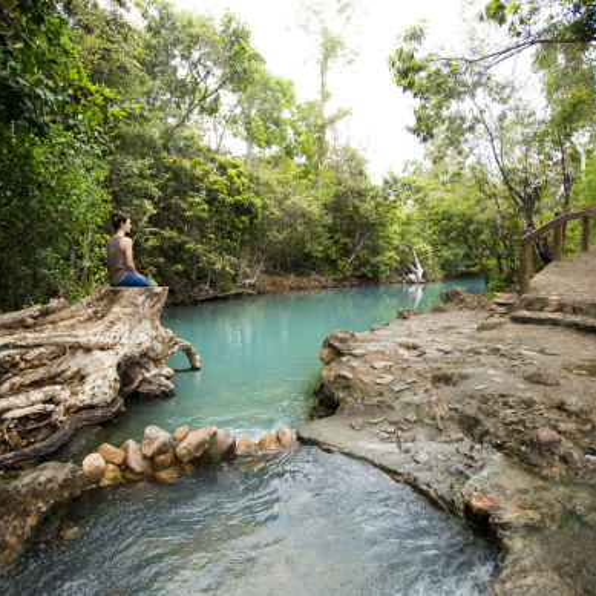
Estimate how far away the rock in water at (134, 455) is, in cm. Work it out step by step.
Edge pixels: (125, 441), (146, 474)
Actual span ≈ 35.6 cm
Span in the image = √((146 − 125)² + (474 − 441)²) = 39 px
Focal length ≈ 390 px
Distance = focal length × actual span ÷ span in the image = 390 × 35.6 ÷ 39 = 356.0 cm
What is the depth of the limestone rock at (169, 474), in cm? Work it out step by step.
Edge pixels: (156, 479), (181, 469)
Actual span ≈ 24.2 cm
Span in the image = √((181 − 156)² + (479 − 469)²) = 27 px
Distance = focal length × actual span ÷ span in the image = 390 × 24.2 ÷ 27 = 349.6 cm
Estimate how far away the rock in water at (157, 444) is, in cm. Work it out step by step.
Edge pixels: (152, 425), (152, 458)
Actual span ≈ 30.5 cm
Span in the image = 458 − 425 = 33 px
Distance = focal length × actual span ÷ span in the image = 390 × 30.5 ÷ 33 = 360.5 cm
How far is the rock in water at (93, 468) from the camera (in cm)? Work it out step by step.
Edge pixels: (94, 452), (94, 483)
Actual span ≈ 25.9 cm
Span in the image = 483 − 452 = 31 px
Distance = focal length × actual span ÷ span in the image = 390 × 25.9 ÷ 31 = 325.8 cm
